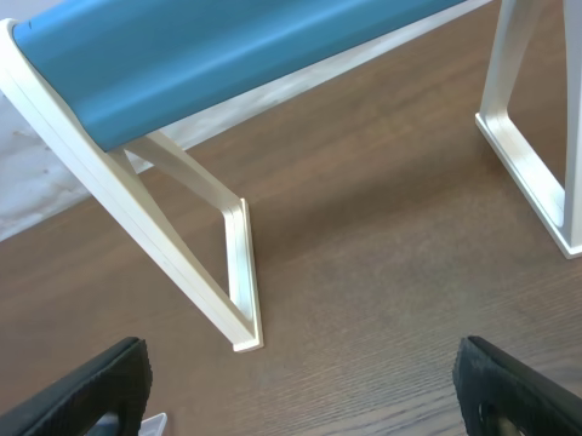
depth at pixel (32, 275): 530 mm
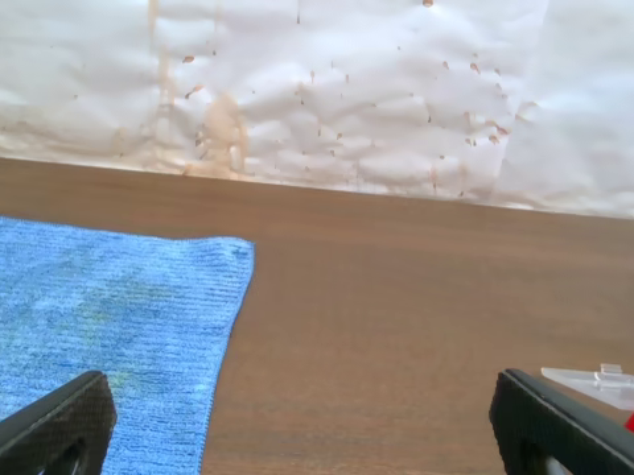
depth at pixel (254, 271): 426 mm
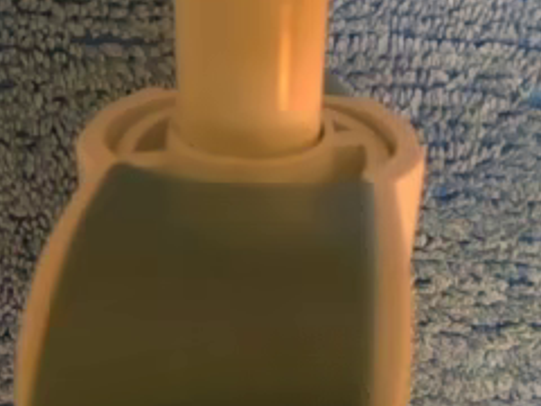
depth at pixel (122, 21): 106 mm
